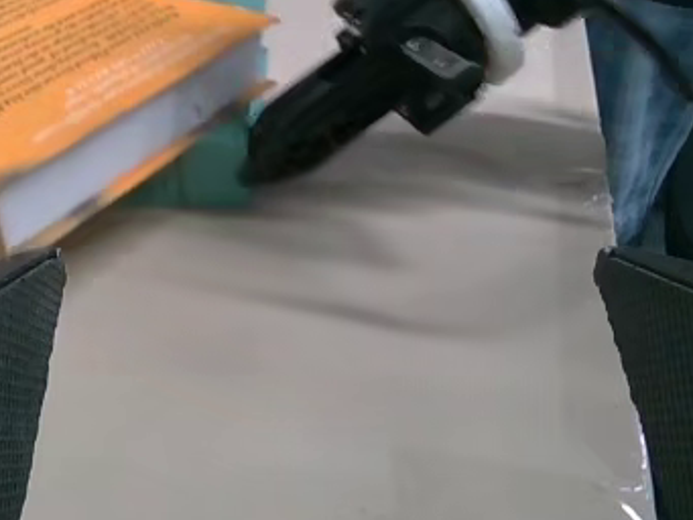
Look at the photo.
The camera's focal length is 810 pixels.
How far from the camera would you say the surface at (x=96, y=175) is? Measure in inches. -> 10 inches or so.
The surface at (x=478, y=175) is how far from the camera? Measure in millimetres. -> Close to 345 millimetres.
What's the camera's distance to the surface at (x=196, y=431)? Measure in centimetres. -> Looks like 23 centimetres.
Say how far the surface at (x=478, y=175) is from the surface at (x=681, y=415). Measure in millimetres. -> Looks like 264 millimetres.
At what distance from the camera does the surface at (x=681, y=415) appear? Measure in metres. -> Close to 0.09 metres.
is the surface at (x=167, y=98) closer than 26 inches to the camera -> yes
